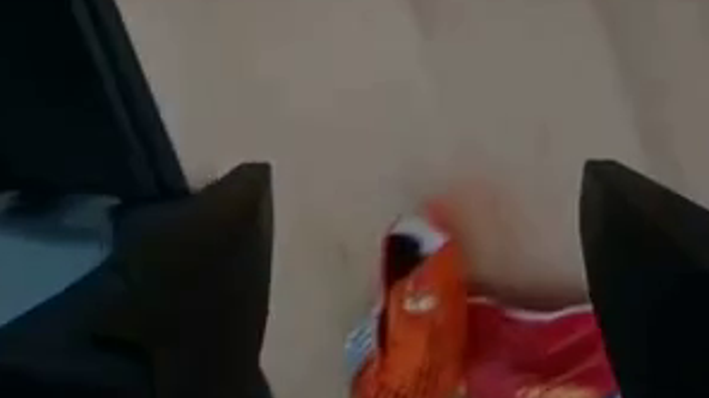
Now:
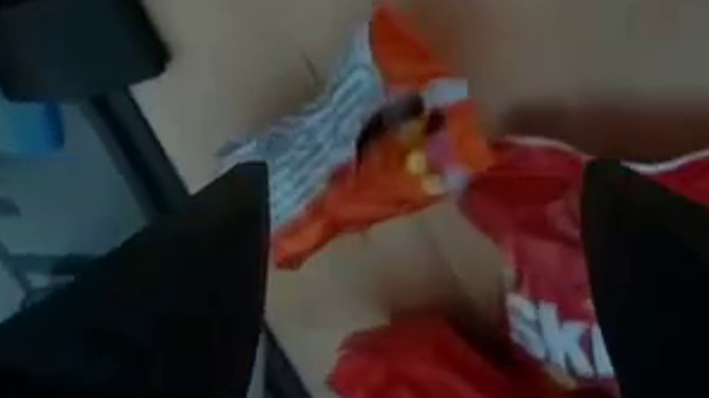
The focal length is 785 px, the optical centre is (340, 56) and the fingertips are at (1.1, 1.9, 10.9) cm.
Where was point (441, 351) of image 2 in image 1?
out of view
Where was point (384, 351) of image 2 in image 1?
out of view
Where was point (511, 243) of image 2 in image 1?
[459, 362]
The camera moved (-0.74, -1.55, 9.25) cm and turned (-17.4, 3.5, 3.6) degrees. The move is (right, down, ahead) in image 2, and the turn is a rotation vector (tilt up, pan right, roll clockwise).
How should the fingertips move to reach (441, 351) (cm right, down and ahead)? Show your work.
In image 1: out of view, so can't triangulate
Depth by eye: about 15.3 cm
Right of the camera = (x - centre x) * depth / focal length = (441 - 340) * 15.3 / 785 = 2.0 cm
Down from the camera = (y - centre y) * depth / focal length = (351 - 56) * 15.3 / 785 = 5.7 cm
Offset = (right, down, depth) - fingertips = (2.0, 5.7, 15.3) - (1.1, 1.9, 10.9) = (0.9, 3.8, 4.4) cm
Between the fingers? no
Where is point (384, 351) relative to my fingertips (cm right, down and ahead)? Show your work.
In image 1: out of view, so can't triangulate
Depth by eye: about 15.9 cm
Right of the camera = (x - centre x) * depth / focal length = (384 - 340) * 15.9 / 785 = 0.9 cm
Down from the camera = (y - centre y) * depth / focal length = (351 - 56) * 15.9 / 785 = 6.0 cm
Offset = (right, down, depth) - fingertips = (0.9, 6.0, 15.9) - (1.1, 1.9, 10.9) = (-0.2, 4.1, 5.0) cm
Between the fingers? no
